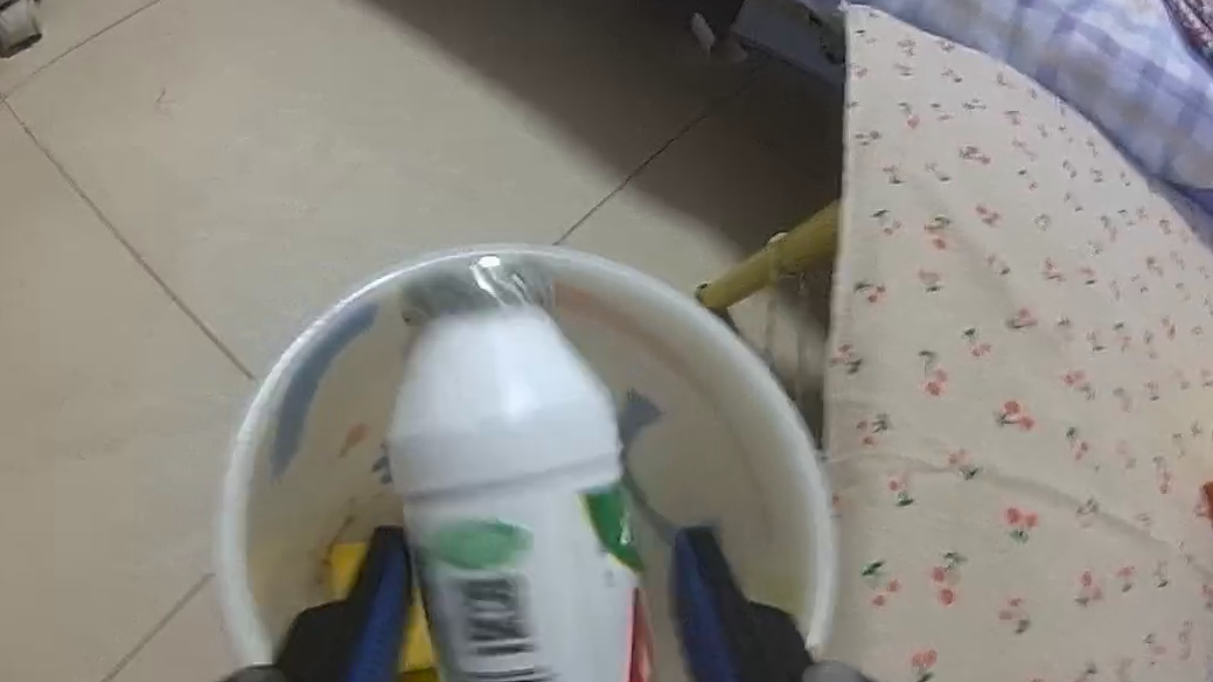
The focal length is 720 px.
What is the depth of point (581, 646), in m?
0.10
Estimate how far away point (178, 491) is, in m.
0.47
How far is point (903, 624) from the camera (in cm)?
19.6
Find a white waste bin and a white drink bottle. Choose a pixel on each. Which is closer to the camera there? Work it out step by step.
White waste bin: at (788, 442), depth ≈ 22.7 cm
White drink bottle: at (527, 569), depth ≈ 9.6 cm
Comparison: 9.6 < 22.7
Answer: white drink bottle
